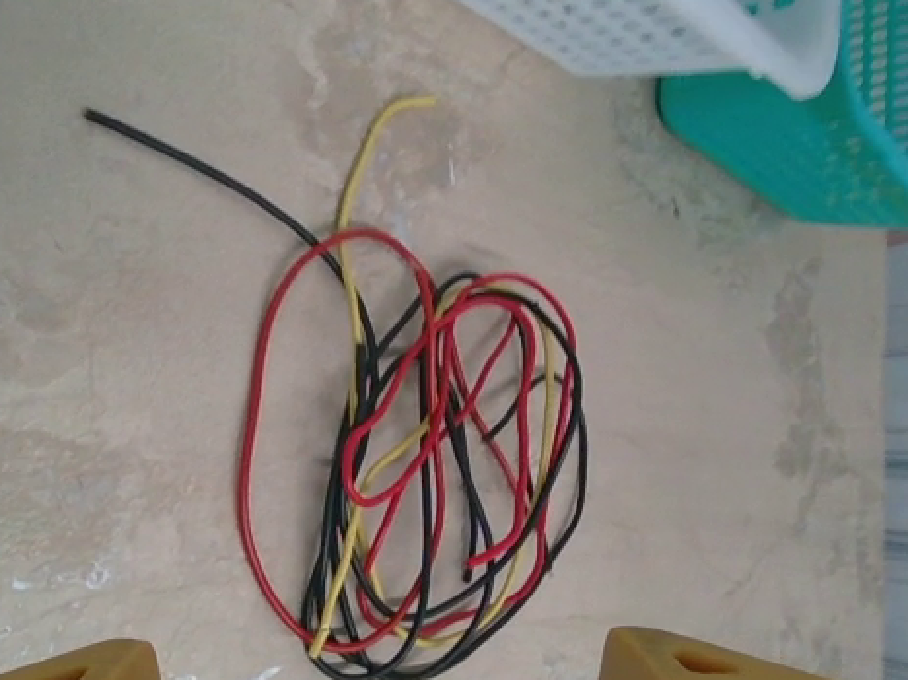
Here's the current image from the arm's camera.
Q1. Tell me whether the white basket @ (615,0) needs to go down or up in the image to reach the teal basket @ (891,150).
A1. Down.

Q2. Which way must the teal basket @ (891,150) move to reach the white basket @ (615,0), left or right?
A2. Left.

